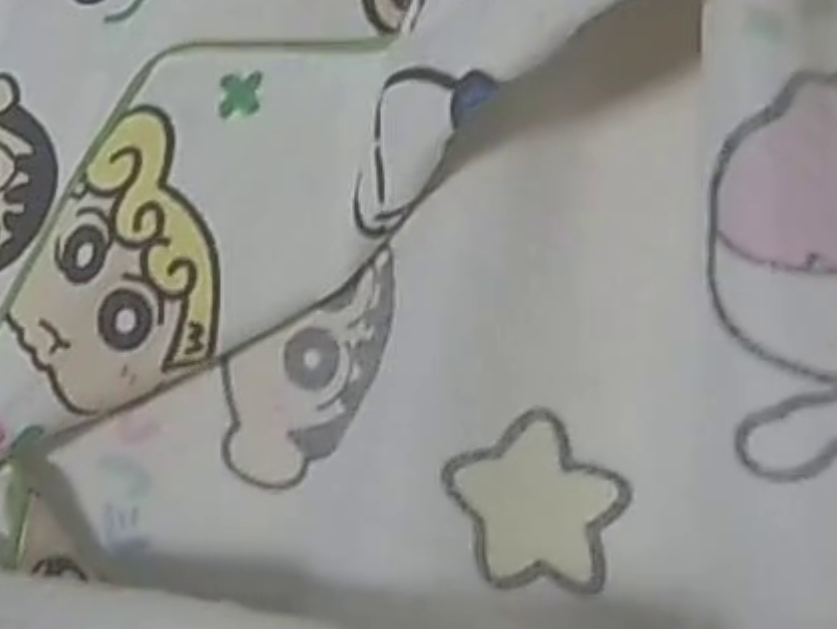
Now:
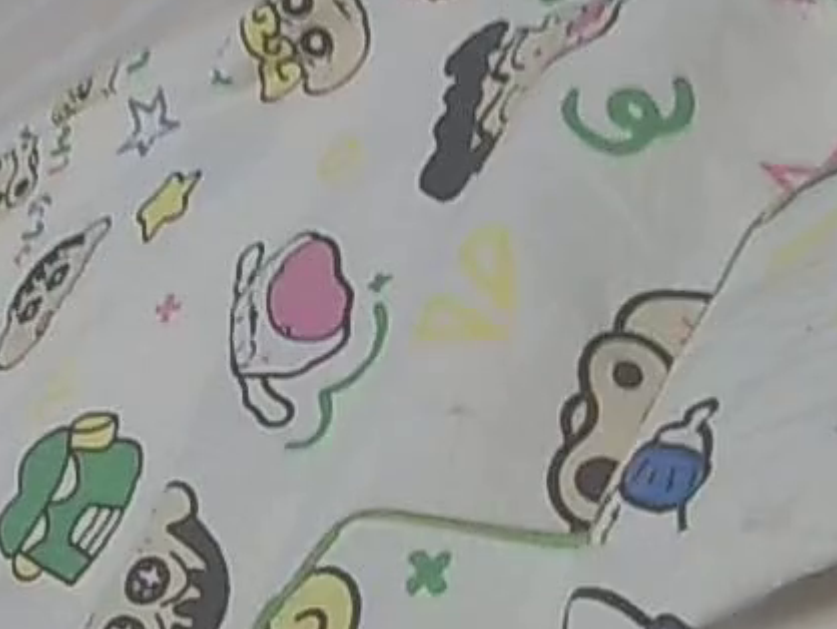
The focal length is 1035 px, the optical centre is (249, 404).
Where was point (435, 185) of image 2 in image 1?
out of view
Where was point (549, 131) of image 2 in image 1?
out of view
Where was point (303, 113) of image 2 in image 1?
out of view
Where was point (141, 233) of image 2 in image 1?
out of view
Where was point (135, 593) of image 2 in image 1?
out of view
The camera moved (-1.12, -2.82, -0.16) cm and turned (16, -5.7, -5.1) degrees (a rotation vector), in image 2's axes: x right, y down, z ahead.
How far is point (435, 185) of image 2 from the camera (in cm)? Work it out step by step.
Match in image 1: out of view, so can't triangulate
Depth by eye ≈ 21.8 cm
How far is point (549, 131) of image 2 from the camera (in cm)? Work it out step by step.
Match in image 1: out of view, so can't triangulate
Depth by eye ≈ 17.3 cm
